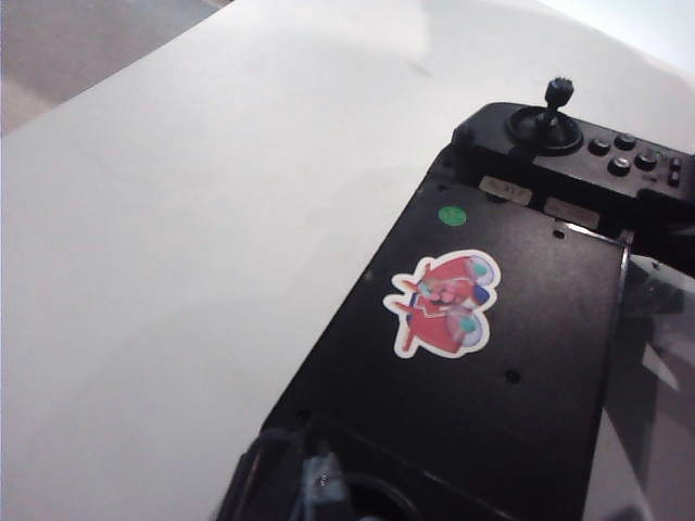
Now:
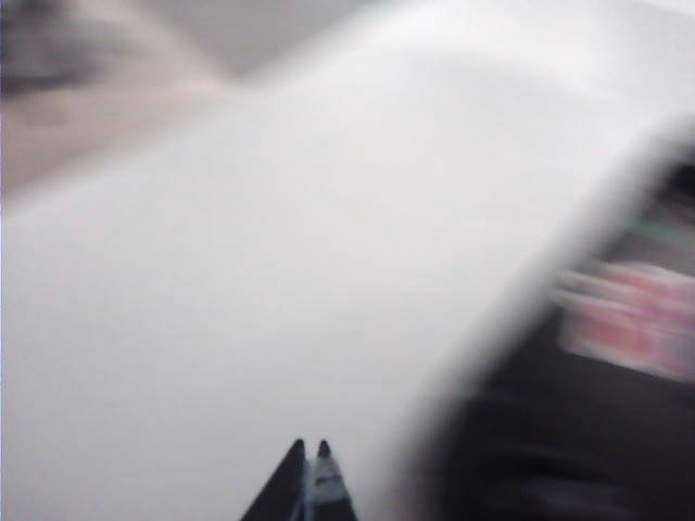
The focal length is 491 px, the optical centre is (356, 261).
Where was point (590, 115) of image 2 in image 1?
[377, 100]
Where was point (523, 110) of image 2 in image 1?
[313, 103]
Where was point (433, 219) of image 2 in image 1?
[228, 222]
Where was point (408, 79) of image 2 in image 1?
[190, 89]
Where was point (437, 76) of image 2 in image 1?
[220, 82]
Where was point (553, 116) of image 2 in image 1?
[342, 106]
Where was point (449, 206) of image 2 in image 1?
[243, 206]
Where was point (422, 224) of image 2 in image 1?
[217, 228]
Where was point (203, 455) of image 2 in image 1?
out of view
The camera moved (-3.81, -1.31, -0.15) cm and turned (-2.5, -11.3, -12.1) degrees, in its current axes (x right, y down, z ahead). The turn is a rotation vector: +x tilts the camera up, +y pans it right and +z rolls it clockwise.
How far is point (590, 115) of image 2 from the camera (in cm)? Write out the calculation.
Match in image 1: (377, 100)
Lens distortion: small
Corrected for the turn = (377, 100) rotated by (2.5, 11.3, 12.1) degrees = (514, 89)
Shift in x = 514 - 590 = -76 px
Pixels from centre = 514 - 356 = 158 px
Depth = (focal length * move right - pixels from centre * move ahead) / shift = (491 * (-3.81) - 158 * (-0.15)) / (-76) = (-1870.71 - (-23.7)) / (-76) = -1847.01 / (-76) = 24.3 cm
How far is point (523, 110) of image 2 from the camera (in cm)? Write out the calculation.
Match in image 1: (313, 103)
Lens distortion: small
Corrected for the turn = (313, 103) rotated by (2.5, 11.3, 12.1) degrees = (447, 82)
Shift in x = 447 - 523 = -76 px
Pixels from centre = 447 - 356 = 91 px
Depth = (focal length * move right - pixels from centre * move ahead) / shift = (491 * (-3.81) - 91 * (-0.15)) / (-76) = (-1870.71 - (-13.65)) / (-76) = -1857.06 / (-76) = 24.4 cm
